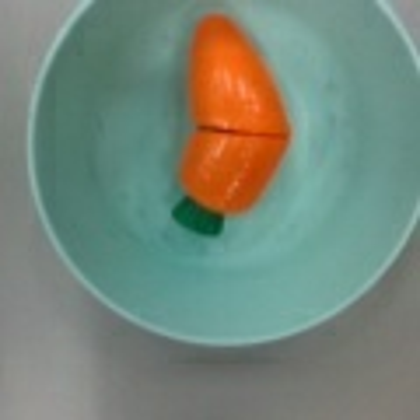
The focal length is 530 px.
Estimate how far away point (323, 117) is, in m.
0.209
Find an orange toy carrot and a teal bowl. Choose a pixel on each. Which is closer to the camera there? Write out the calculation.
Orange toy carrot: at (243, 134), depth ~ 18.0 cm
Teal bowl: at (110, 124), depth ~ 20.4 cm
Compare the depths: 18.0 < 20.4
Closer: orange toy carrot
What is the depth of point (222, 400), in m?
0.248
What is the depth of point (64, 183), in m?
0.183
